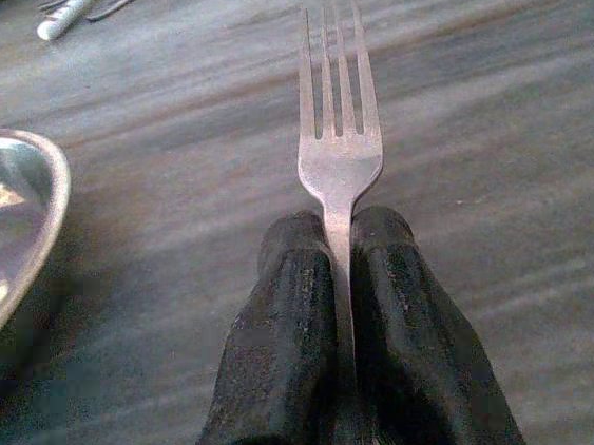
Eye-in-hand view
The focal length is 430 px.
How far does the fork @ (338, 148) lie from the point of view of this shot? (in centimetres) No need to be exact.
12 cm
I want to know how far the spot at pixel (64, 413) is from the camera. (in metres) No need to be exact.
0.10 m
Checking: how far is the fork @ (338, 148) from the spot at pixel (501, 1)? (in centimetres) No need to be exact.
12 cm
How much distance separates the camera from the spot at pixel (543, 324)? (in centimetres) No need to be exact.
9 cm
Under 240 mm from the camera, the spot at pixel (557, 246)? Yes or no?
yes
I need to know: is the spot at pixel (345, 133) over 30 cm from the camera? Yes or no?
no
